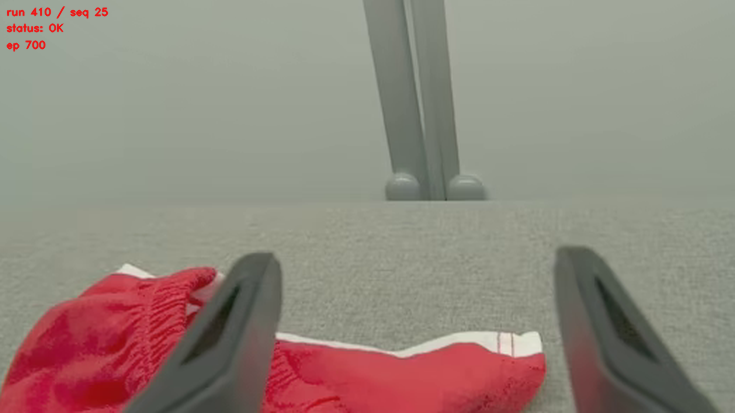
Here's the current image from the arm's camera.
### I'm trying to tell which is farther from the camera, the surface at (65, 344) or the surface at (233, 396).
the surface at (65, 344)

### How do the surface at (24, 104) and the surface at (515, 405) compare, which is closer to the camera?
That would be the surface at (515, 405).

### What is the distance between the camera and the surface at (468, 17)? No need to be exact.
It's roughly 636 millimetres from the lens.

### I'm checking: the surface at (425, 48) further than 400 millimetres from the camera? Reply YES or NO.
YES

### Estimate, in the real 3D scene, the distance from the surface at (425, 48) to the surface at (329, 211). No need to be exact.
roughly 292 millimetres

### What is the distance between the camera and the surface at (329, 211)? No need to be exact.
About 430 millimetres.

